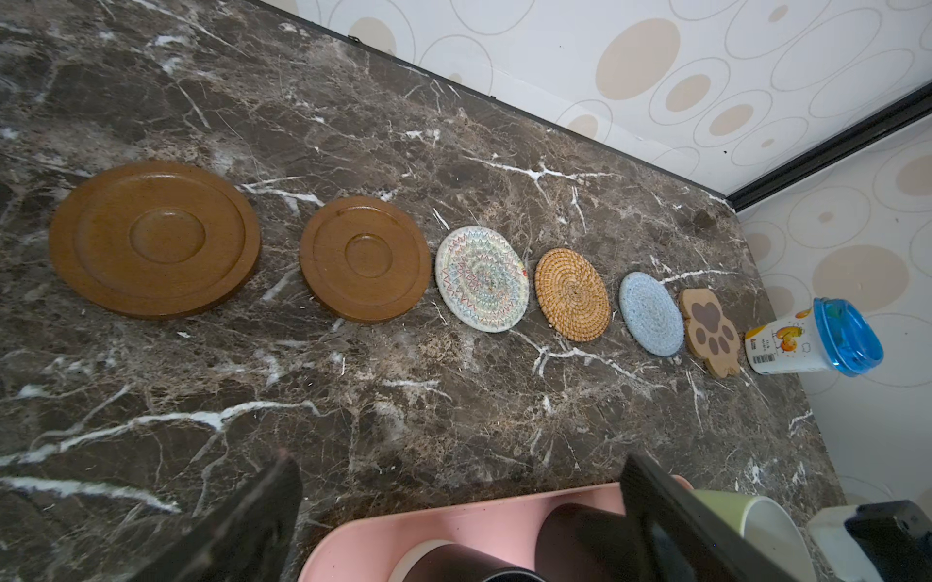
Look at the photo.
Q: Given the gripper's current pointing direction, how far ahead of the fingertips is the nubbly grey-blue woven coaster at (652, 313)?
A: 300mm
Q: left or right for the nubbly grey-blue woven coaster at (652, 313)
A: right
